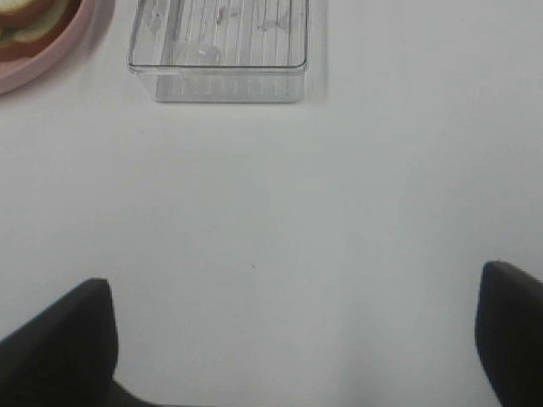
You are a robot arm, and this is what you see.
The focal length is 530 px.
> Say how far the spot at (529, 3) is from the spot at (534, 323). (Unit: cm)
41.9 centimetres
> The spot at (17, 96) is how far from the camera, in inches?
17.0 inches
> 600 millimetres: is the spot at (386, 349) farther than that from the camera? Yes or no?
no
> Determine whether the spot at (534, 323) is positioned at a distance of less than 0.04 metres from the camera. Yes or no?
no
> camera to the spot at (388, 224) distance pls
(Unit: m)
0.364 metres
